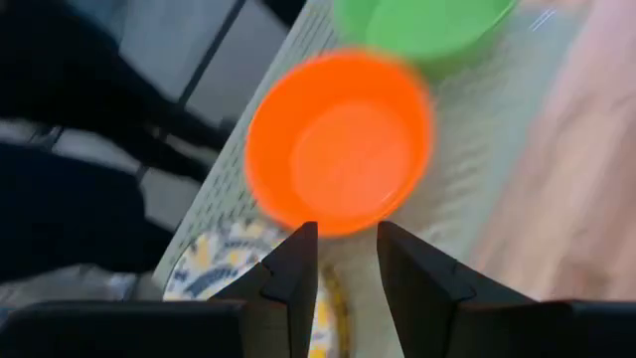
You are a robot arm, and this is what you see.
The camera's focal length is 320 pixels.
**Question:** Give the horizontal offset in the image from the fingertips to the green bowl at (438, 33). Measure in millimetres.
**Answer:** right 75 mm

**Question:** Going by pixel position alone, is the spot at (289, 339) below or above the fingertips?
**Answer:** below

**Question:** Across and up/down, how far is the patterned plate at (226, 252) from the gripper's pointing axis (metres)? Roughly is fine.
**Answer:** left 0.07 m; down 0.06 m

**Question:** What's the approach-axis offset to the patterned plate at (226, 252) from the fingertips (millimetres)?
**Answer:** around 84 mm

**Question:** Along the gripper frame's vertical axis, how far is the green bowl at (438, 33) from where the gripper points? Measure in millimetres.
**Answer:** up 78 mm

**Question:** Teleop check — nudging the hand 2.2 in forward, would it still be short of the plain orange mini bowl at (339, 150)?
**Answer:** yes

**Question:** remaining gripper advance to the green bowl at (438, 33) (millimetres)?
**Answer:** around 157 mm

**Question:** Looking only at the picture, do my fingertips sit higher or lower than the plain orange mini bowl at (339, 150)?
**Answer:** lower

